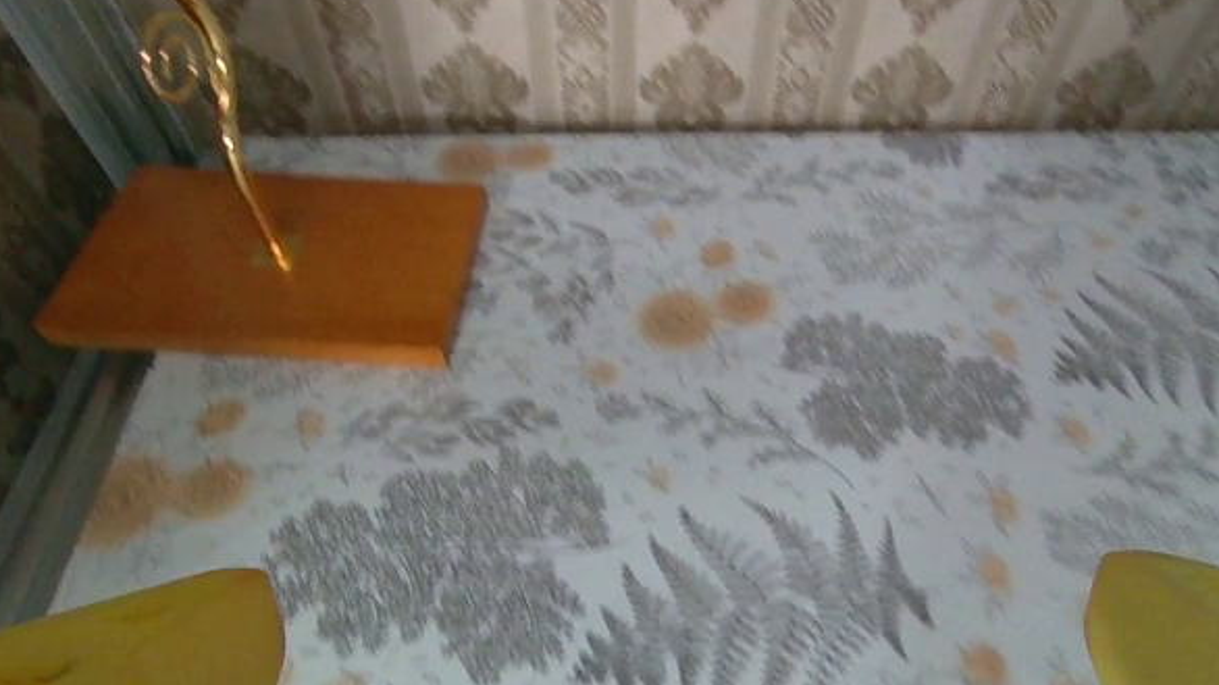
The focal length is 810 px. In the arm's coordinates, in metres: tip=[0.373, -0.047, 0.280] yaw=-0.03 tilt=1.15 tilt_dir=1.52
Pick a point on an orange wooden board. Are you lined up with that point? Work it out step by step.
Orange wooden board: at (171, 271)
Spot straight below the gripper: below the image
Gap right in the image ≈ -0.262 m
Gap up in the image ≈ 0.260 m
Image right, in the arm's axes = (cos(yaw), sin(yaw)) = (cos(-0.03), sin(-0.03)) = (1.000, -0.030)
Image up, in the arm's axes = (-sin(yaw), cos(yaw)) = (0.030, 1.000)
Move = gap right × image right + gap up × image up = -0.262 × (1.000, -0.030) + 0.260 × (0.030, 1.000) = (-0.254, 0.268) m
Goal = tip + move = (0.373, -0.047) + (-0.254, 0.268) = (0.119, 0.221) m
Distance to move = √((-0.254)² + 0.268²) = 0.369 m
Lined up (within 0.02 m)? 0.369 ≥ 0.02, so no
